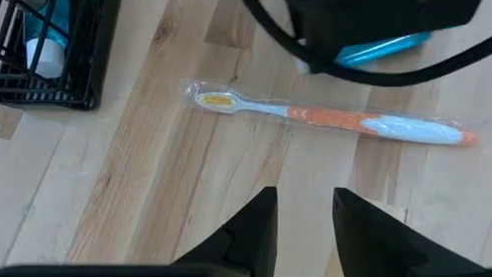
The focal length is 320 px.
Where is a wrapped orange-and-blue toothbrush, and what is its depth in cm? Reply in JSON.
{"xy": [334, 118], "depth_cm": 21.5}
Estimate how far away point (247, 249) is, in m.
0.064
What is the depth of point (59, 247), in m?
0.226
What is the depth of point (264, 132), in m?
0.224
